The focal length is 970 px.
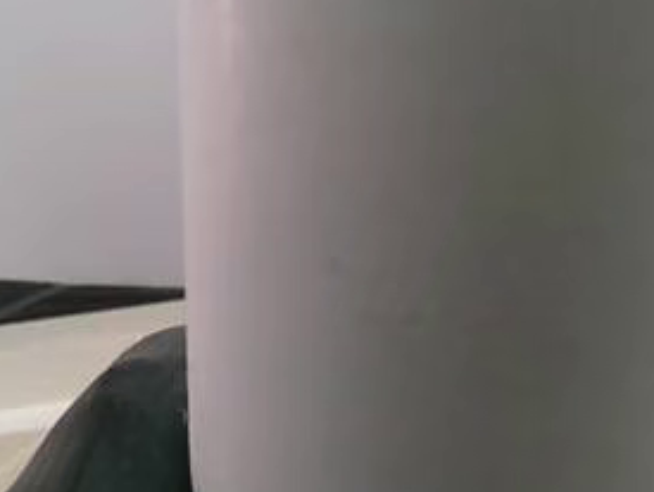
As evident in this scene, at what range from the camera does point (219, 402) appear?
58mm

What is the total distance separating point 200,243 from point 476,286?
0.68 inches

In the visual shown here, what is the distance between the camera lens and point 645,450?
5.5 cm

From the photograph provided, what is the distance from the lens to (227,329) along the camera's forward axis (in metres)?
0.06

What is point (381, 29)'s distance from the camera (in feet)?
0.17

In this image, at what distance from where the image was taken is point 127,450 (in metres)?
0.07

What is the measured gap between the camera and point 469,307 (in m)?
0.05

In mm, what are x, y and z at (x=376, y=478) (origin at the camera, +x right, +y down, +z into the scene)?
(3, 13, 54)

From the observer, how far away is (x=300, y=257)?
54 mm

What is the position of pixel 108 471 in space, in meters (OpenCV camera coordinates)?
(-0.015, 0.015, 0.063)

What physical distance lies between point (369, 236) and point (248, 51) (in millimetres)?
13

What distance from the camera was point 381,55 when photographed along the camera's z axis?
51mm

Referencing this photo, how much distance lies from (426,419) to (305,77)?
0.02 metres

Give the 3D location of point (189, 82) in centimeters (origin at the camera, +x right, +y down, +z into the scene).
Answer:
(-0.8, -1.0, 5.9)

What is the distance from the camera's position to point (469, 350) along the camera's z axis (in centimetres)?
5.2
